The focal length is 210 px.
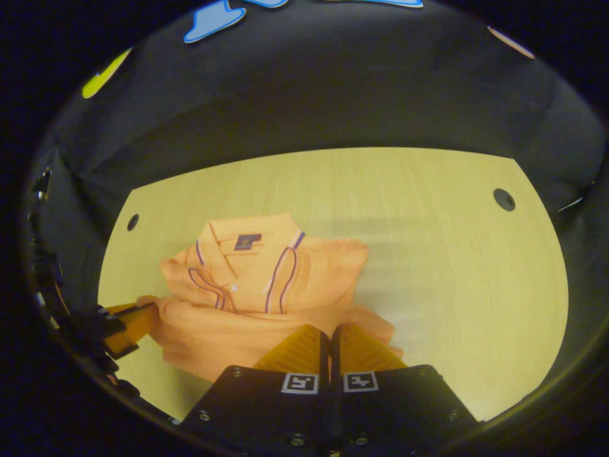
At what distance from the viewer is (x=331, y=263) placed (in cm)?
25.4

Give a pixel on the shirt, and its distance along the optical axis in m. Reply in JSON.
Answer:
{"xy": [264, 266], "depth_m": 0.276}

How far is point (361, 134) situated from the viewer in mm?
337

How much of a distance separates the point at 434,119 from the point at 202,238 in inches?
18.88

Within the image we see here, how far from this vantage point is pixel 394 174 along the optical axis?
0.329 metres

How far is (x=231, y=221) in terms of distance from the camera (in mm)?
333

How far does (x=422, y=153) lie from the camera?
343mm

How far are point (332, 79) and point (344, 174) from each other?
195 millimetres

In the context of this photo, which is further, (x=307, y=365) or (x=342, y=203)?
(x=342, y=203)

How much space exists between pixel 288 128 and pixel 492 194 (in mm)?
416

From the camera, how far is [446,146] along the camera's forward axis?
322 millimetres

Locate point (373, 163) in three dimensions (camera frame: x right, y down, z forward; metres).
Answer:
(0.128, -0.141, 0.352)

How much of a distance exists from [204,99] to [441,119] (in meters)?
0.427

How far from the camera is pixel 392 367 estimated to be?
70mm

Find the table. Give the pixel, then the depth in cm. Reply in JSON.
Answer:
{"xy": [460, 266], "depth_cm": 22.0}

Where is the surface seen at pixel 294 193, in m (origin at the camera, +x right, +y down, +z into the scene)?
(-0.019, -0.068, 0.348)

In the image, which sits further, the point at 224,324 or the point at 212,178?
the point at 212,178

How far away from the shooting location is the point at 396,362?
0.075 metres

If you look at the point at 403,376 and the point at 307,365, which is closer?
the point at 403,376
